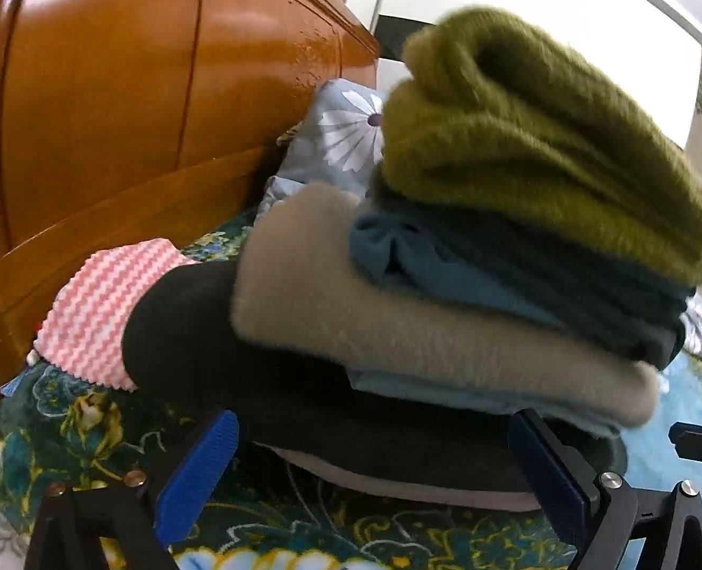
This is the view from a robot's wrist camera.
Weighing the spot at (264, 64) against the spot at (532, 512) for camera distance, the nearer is the spot at (532, 512).
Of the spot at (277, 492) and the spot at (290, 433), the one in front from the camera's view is the spot at (290, 433).
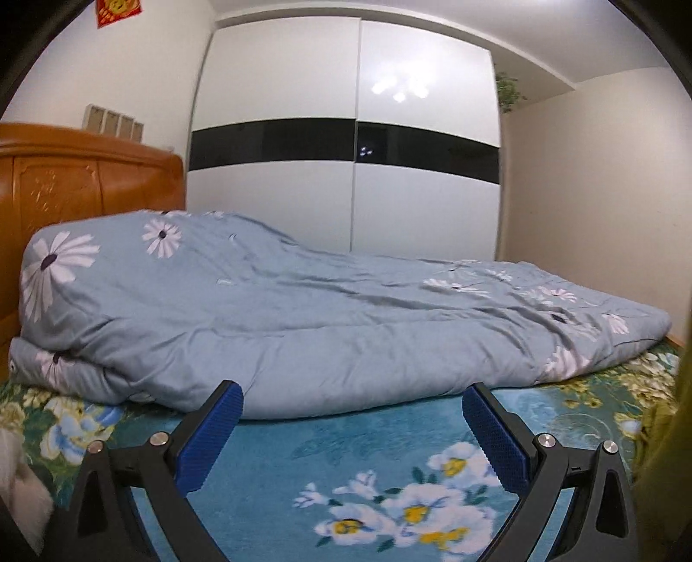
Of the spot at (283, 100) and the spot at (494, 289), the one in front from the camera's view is the spot at (494, 289).
